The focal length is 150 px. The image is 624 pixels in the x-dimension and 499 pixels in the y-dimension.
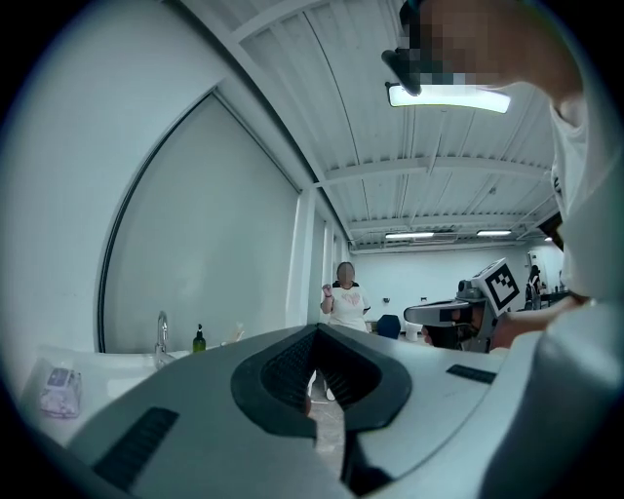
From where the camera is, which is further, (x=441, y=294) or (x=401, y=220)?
(x=441, y=294)

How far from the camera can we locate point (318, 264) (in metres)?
2.50

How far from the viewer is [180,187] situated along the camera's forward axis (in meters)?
0.65

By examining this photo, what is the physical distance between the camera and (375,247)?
4432 millimetres

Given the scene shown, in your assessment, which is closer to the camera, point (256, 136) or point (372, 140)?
point (256, 136)

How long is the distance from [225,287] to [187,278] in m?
0.28

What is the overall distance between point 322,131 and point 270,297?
1.94 m

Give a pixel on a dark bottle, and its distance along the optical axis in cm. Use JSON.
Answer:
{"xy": [199, 339], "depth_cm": 50.1}

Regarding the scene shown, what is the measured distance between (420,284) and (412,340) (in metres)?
1.62

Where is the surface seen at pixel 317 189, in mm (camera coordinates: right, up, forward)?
(69, 967, 2233)

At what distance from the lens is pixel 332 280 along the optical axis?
2944 mm

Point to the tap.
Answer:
[163,331]

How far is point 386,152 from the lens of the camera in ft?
5.25

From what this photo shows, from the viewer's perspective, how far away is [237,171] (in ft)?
3.47

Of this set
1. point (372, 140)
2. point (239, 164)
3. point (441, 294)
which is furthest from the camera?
point (441, 294)

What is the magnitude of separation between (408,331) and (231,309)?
4173 mm

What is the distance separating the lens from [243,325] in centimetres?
103.8

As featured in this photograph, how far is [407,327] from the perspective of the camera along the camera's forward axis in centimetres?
322.7

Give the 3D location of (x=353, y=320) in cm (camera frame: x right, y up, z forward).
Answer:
(42.0, -72.8, 141.8)
